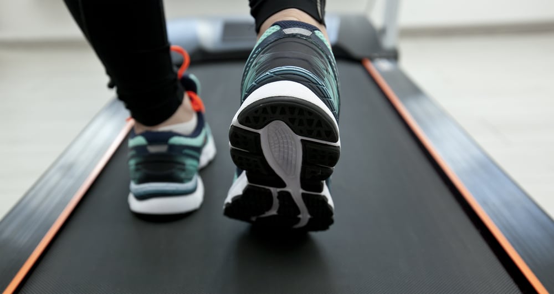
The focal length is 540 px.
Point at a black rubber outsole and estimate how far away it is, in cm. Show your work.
Pixel: (269, 178)
Opposite edges: (279, 228), (288, 97)
Size in the image = √((288 − 279)² + (228 − 97)²) = 131 px
True size ≈ 14.0 cm
Depth = focal length × true size ÷ size in the image = 540 × 14.0 ÷ 131 = 57.7 cm
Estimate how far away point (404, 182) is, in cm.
87.6
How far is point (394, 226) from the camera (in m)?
0.773
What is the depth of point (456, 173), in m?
0.901
